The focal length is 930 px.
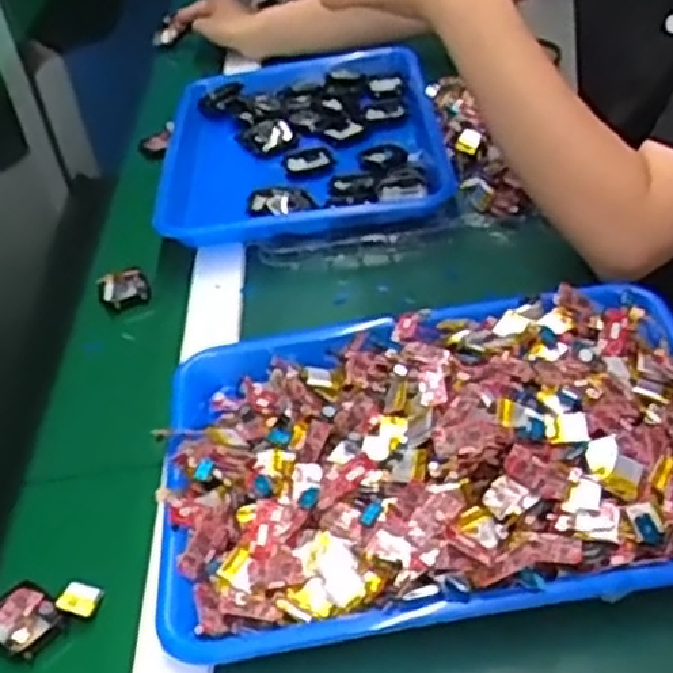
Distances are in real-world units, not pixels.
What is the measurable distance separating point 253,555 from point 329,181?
16.39 inches

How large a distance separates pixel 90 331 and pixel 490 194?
34.0 centimetres

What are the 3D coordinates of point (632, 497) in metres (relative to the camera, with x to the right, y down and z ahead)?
(0.149, 0.081, 0.456)

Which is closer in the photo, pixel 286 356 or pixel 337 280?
pixel 286 356

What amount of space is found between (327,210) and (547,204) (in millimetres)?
179

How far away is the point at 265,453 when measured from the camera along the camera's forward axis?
542 millimetres

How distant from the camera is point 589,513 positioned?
17.94 inches

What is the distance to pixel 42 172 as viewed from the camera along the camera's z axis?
171.4 centimetres

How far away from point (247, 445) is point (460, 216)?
0.307 meters

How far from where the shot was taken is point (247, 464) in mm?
536

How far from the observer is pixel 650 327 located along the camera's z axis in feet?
1.874

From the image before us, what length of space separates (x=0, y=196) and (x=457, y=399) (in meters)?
1.466

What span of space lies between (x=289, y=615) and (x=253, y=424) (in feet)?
0.466

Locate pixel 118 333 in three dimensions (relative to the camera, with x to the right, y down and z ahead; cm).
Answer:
(-17.4, -0.2, 75.3)

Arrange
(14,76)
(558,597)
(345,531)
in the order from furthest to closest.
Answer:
(14,76)
(345,531)
(558,597)

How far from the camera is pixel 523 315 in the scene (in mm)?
610

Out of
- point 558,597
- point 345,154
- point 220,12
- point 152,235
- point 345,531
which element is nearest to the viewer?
point 558,597

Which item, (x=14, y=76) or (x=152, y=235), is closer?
(x=152, y=235)

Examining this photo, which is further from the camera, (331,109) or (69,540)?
(331,109)

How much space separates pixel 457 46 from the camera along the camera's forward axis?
67.1 cm

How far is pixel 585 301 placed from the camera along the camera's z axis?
622 mm

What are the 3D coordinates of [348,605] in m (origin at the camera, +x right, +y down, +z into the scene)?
(0.006, 0.135, 0.459)

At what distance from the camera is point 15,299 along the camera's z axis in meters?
1.915
